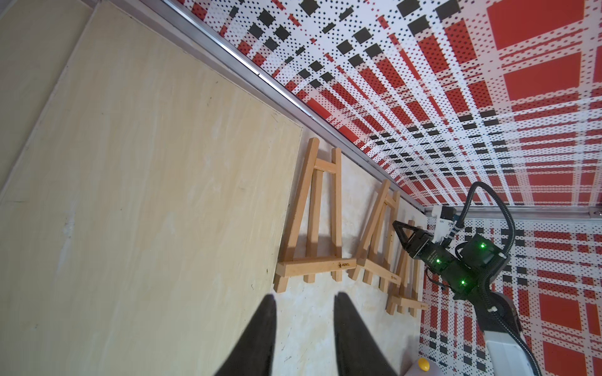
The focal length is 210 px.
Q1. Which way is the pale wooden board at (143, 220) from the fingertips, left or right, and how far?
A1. 0.192 m to the left

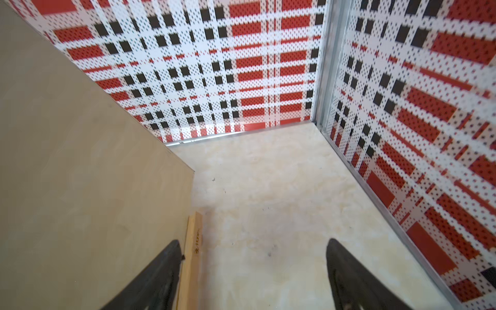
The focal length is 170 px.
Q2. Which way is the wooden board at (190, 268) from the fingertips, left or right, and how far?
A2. 0.079 m to the left

